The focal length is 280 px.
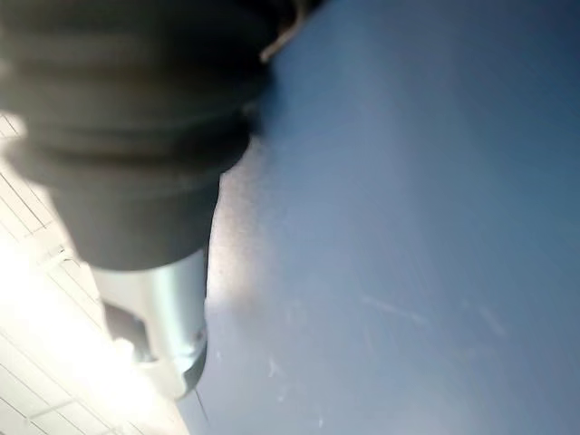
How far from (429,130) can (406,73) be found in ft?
0.063

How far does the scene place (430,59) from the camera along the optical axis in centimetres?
8.6

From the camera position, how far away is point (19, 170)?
10.8 cm

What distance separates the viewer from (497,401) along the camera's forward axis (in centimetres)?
12.2

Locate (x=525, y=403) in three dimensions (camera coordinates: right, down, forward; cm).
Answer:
(10.0, 6.9, 11.4)

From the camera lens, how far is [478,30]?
3.01 inches

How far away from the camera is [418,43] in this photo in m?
0.086

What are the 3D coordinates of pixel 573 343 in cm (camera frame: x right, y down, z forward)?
(9.9, 3.8, 9.4)

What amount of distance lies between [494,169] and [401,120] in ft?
0.105

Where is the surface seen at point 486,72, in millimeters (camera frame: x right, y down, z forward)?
(58, -44, 79)

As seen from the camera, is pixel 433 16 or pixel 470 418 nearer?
pixel 433 16

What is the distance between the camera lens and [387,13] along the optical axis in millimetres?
88

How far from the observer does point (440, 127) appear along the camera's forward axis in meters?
0.092

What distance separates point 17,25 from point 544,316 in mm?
195

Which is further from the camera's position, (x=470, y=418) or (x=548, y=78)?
(x=470, y=418)

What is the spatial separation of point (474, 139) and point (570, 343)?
0.250 feet

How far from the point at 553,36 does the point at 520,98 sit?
0.015 m

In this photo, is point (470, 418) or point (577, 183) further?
point (470, 418)

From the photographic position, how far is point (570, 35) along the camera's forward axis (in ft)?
0.215

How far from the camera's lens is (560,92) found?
0.071 metres
